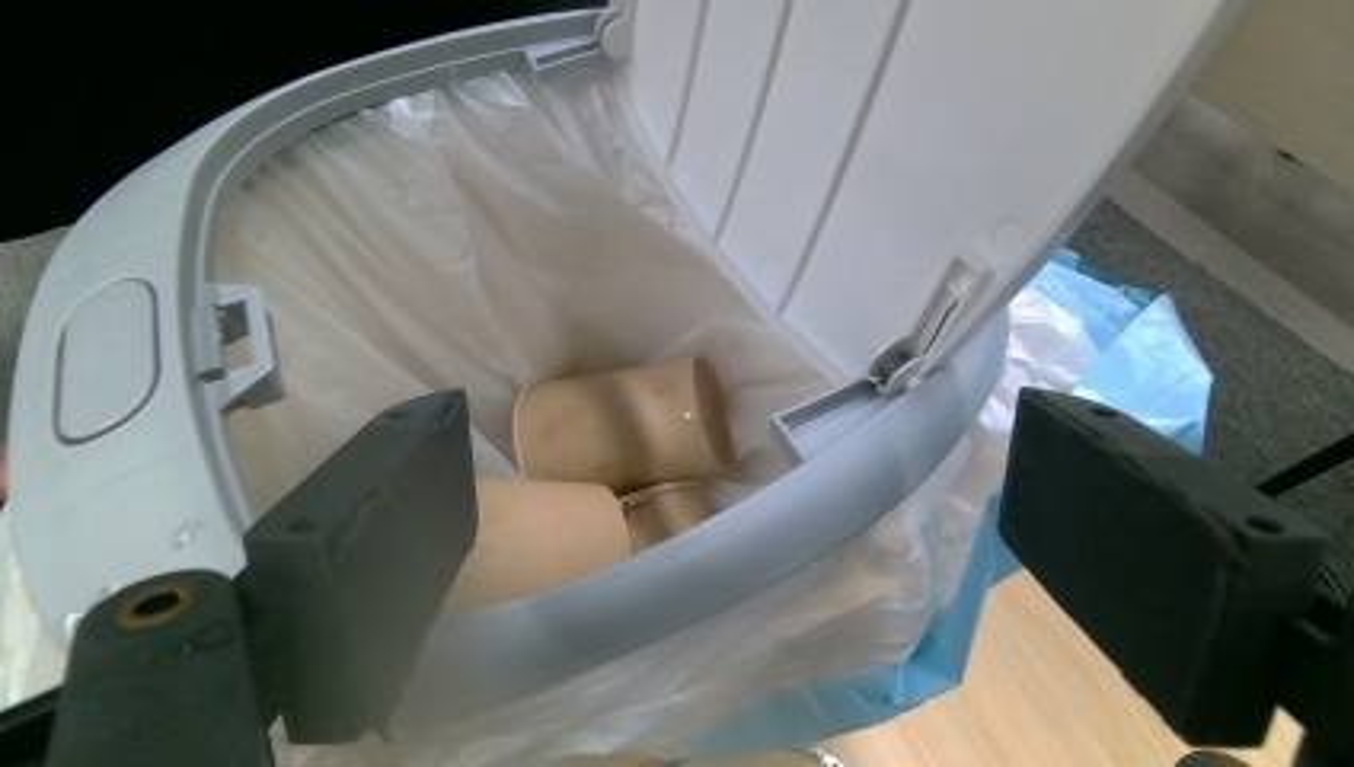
**Question:** how long the cup at pixel (624,429) in real life
**Answer:** 92 millimetres

**Question:** need width of the cup at pixel (624,429)
**Answer:** 54 millimetres

**Question:** Between the lid at pixel (889,135) and the cup at pixel (624,429), how far is it?
**Answer:** 189 millimetres

